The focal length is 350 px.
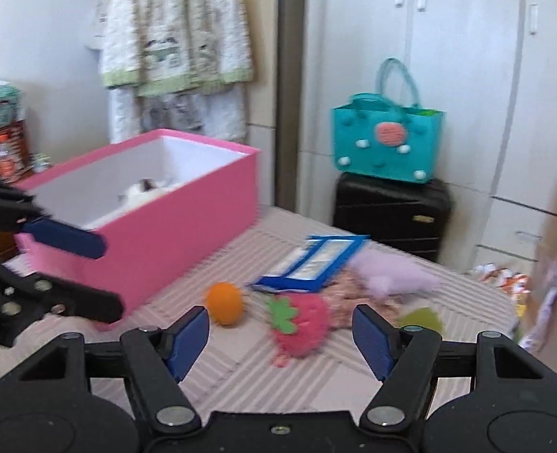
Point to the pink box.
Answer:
[169, 237]

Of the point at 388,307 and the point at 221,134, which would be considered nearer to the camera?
the point at 388,307

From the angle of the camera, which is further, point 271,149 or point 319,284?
point 271,149

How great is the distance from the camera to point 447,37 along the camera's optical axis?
88.2cm

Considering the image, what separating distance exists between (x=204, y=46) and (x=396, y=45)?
661mm

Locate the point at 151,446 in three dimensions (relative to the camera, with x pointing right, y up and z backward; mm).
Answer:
(-21, -36, -47)

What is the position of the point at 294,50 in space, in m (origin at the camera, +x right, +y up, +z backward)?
(0.058, 0.646, -1.201)

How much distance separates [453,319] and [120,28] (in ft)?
3.714

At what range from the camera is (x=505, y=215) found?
102.4 centimetres

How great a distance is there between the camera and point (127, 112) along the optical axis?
1085 mm

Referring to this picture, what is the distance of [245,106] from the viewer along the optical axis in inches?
56.94

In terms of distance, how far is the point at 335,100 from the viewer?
45.25 inches

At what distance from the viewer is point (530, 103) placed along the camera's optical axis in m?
0.837

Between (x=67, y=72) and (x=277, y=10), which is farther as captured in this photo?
(x=67, y=72)

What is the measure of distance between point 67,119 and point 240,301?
1.549m

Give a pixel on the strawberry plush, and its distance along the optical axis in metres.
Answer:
(302, 323), 0.305 metres

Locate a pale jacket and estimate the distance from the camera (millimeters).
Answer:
(174, 12), 992 millimeters

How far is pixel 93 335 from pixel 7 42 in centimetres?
148.2

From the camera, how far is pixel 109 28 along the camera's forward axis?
0.902 m

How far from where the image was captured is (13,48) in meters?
1.056
